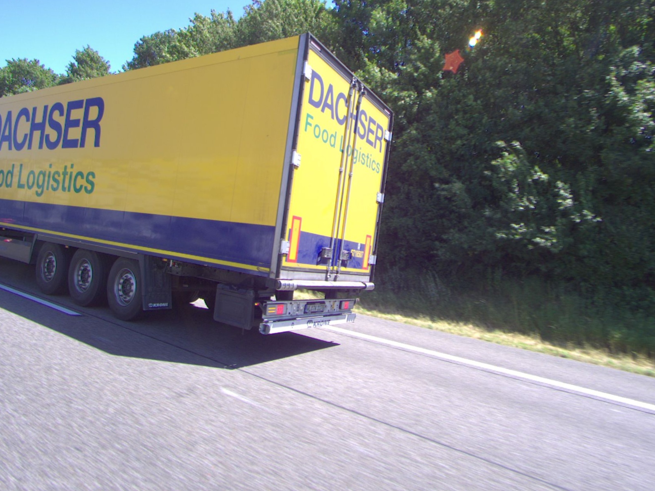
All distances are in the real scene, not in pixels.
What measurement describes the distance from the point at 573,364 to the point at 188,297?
24.3 ft

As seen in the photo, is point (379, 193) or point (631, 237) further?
point (631, 237)

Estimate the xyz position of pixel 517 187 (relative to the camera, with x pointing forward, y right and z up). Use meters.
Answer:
(13.22, 6.22, 1.82)

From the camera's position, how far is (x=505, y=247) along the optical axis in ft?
47.3

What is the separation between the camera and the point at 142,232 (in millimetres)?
6325

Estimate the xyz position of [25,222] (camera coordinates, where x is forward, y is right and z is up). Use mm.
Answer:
(8370, -6139, 447)

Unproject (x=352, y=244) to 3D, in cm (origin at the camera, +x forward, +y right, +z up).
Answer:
(466, 29, 1)

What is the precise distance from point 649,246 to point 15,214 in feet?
52.9

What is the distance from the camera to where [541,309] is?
12.4m

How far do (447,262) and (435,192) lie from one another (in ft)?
8.42

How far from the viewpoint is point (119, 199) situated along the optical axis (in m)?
6.70

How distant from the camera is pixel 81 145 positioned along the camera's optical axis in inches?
294

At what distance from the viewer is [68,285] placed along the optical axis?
7530mm

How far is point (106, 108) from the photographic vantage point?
7.15 meters

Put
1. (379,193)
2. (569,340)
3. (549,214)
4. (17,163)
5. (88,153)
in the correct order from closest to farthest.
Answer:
(379,193) < (88,153) < (17,163) < (569,340) < (549,214)

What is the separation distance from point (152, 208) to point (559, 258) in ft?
41.7

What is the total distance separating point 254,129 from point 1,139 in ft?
25.7

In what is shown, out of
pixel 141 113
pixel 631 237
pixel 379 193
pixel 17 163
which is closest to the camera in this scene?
pixel 379 193

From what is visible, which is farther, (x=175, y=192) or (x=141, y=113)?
(x=141, y=113)

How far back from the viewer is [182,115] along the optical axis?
19.8 feet

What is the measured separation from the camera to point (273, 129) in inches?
200

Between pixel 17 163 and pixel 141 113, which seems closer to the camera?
pixel 141 113

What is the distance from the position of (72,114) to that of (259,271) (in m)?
5.52
